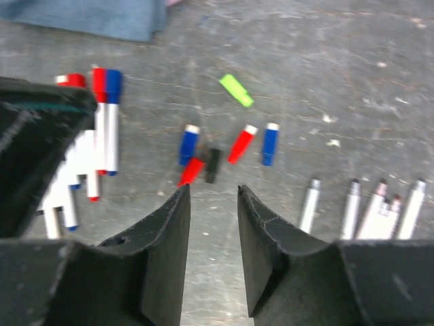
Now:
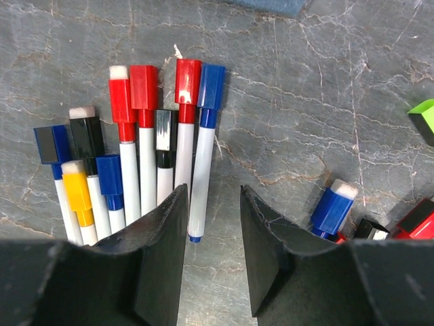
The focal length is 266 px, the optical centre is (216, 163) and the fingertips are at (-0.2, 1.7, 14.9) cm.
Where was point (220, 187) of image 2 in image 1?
[125, 140]
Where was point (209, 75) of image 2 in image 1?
[110, 75]
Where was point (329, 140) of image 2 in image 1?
[183, 105]
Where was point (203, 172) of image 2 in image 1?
[113, 130]
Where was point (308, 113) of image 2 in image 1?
[169, 91]
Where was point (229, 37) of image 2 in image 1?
[122, 57]
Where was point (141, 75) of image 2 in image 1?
[74, 79]
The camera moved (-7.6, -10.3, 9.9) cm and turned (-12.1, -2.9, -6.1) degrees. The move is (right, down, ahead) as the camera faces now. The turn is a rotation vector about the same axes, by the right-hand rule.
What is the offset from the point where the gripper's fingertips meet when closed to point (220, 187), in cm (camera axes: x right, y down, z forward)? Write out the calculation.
In image 1: (125, 140)
Lens distortion: small
With the camera's turn undone = (125, 140) rotated by (12.1, 2.9, 6.1) degrees = (142, 73)
Disparity in y = 73 - 187 = -114 px
Pixels from centre = 73 - 163 = -90 px
Depth = (focal length * move down - pixels from centre * move ahead) / disparity = (266 * (-10.3) - (-90) * 9.9) / (-114) = (-2739.8 - (-891)) / (-114) = -1848.8 / (-114) = 16.2 cm
Right of the camera = (x - centre x) * depth / focal length = (220 - 216) * 16.2 / 266 = 0.2 cm
Down from the camera = (y - centre y) * depth / focal length = (187 - 163) * 16.2 / 266 = 1.5 cm
From the fingertips = (right, down, depth) - fingertips = (0.2, 1.5, 16.2) - (-0.2, 1.7, 14.9) = (0.4, -0.2, 1.3) cm
If I closed now, would that point be between the fingertips? maybe
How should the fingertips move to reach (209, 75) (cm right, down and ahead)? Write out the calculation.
In image 1: (110, 75)
Lens distortion: small
With the camera's turn undone = (110, 75) rotated by (12.1, 2.9, 6.1) degrees = (129, -2)
Disparity in x = 129 - 209 = -80 px
Pixels from centre = 129 - 216 = -87 px
Depth = (focal length * move right - pixels from centre * move ahead) / disparity = (266 * (-7.6) - (-87) * 9.9) / (-80) = (-2021.6 - (-861.3)) / (-80) = -1160.3 / (-80) = 14.5 cm
Right of the camera = (x - centre x) * depth / focal length = (209 - 216) * 14.5 / 266 = -0.4 cm
Down from the camera = (y - centre y) * depth / focal length = (75 - 163) * 14.5 / 266 = -4.8 cm
From the fingertips = (right, down, depth) - fingertips = (-0.4, -4.8, 14.5) - (-0.2, 1.7, 14.9) = (-0.2, -6.5, -0.4) cm
If I closed now, would that point be between the fingertips? no
